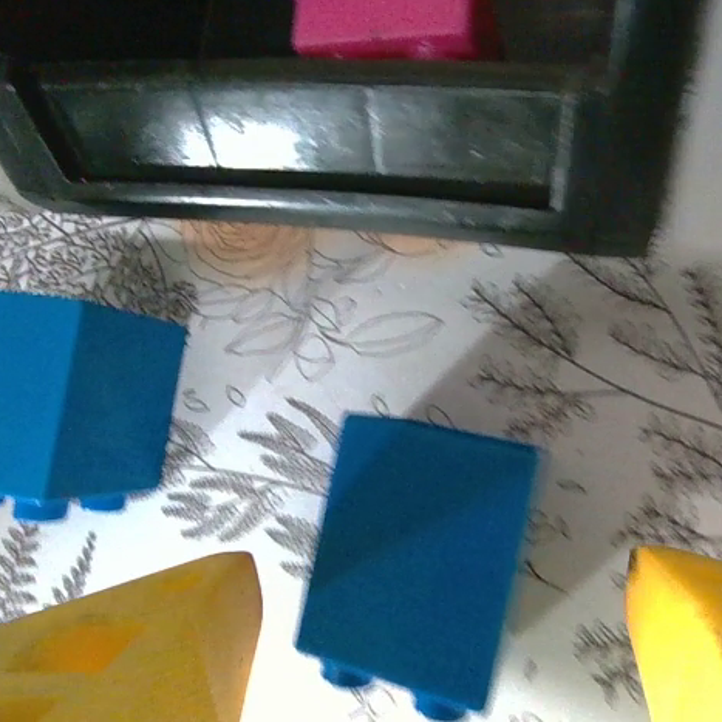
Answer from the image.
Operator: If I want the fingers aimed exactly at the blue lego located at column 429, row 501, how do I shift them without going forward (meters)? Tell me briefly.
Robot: 0.002 meters to the left and 0.012 meters up.
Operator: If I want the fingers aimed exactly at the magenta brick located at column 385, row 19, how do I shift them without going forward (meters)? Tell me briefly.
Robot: 0.009 meters to the left and 0.080 meters up.
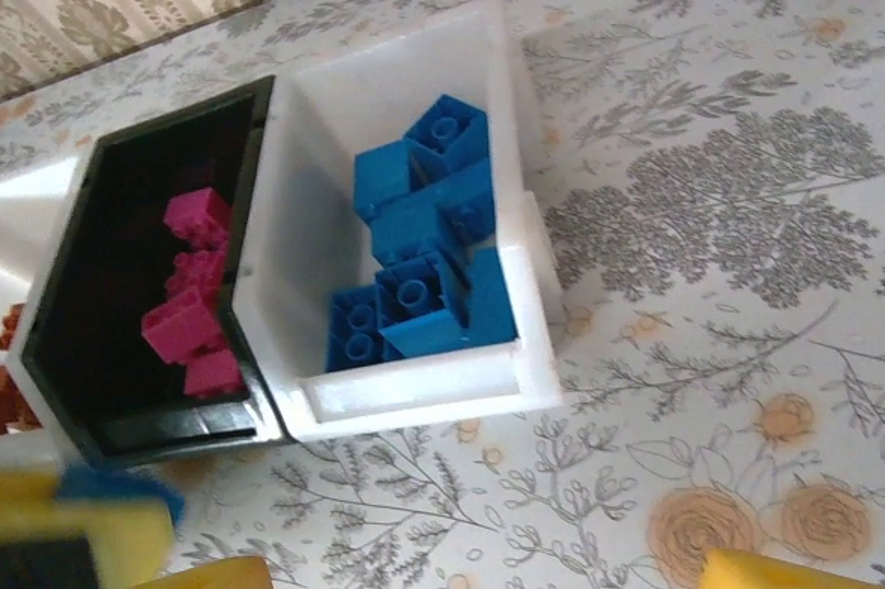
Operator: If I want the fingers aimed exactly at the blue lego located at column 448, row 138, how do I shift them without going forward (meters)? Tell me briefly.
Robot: 0.013 meters to the left and 0.049 meters up.
